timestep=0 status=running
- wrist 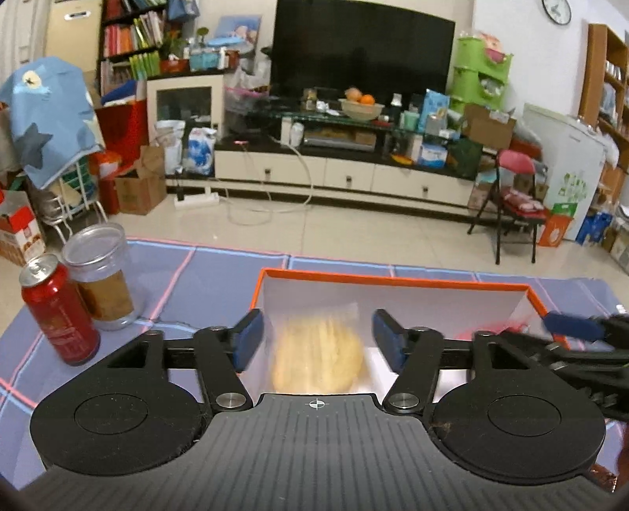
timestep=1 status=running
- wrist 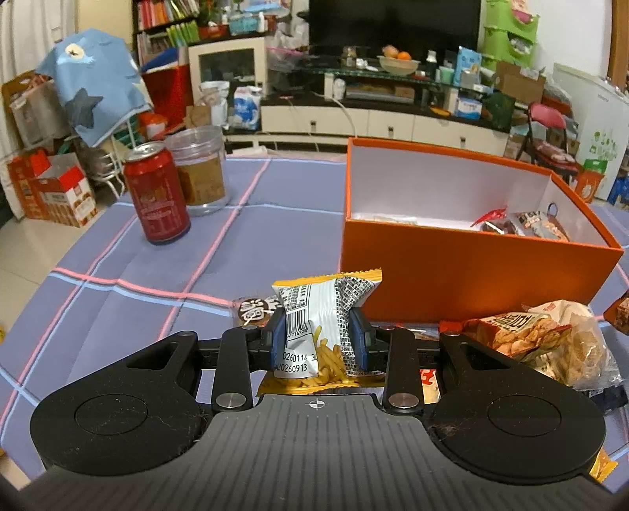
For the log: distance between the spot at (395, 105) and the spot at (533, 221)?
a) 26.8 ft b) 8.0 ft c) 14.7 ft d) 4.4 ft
d
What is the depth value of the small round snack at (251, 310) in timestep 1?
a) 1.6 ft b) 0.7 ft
b
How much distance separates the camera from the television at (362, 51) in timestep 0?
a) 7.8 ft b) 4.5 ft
b
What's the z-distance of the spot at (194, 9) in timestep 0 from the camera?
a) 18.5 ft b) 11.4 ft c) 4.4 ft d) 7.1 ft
c
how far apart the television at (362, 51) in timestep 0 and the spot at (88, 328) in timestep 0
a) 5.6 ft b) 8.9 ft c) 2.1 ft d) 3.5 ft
a
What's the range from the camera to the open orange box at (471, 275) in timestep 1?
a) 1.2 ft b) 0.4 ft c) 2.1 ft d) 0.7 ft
d
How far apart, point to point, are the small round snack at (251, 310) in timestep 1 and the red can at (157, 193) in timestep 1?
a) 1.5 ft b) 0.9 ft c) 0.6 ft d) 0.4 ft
c
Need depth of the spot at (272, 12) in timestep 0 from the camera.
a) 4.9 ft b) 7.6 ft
a
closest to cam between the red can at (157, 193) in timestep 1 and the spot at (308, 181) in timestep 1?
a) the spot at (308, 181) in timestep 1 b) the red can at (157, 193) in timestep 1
b
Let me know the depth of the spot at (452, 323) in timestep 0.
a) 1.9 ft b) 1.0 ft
b
